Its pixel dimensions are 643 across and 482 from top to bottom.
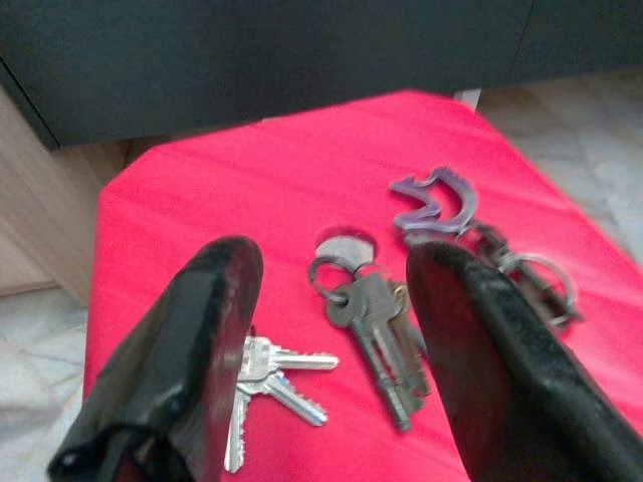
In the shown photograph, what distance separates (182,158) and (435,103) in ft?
0.59

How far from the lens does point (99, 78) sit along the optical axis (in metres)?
0.57

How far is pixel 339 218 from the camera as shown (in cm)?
22.0

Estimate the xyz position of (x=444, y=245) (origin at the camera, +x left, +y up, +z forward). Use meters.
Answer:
(-0.028, -0.002, 0.090)

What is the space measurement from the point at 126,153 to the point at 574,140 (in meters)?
1.03

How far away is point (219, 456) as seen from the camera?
72 millimetres

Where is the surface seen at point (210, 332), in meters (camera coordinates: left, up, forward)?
(0.017, -0.015, 0.062)

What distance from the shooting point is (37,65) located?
1.801 feet

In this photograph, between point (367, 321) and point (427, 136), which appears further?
point (427, 136)

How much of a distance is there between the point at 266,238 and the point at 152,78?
487 millimetres

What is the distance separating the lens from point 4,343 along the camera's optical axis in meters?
0.68

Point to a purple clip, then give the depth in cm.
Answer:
[431, 201], 21.5 cm

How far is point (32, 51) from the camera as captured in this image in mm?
536

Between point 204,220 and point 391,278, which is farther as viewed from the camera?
point 204,220

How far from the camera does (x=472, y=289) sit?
0.231ft

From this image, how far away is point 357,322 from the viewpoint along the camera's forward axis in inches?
6.65

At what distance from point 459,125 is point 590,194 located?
71.8cm
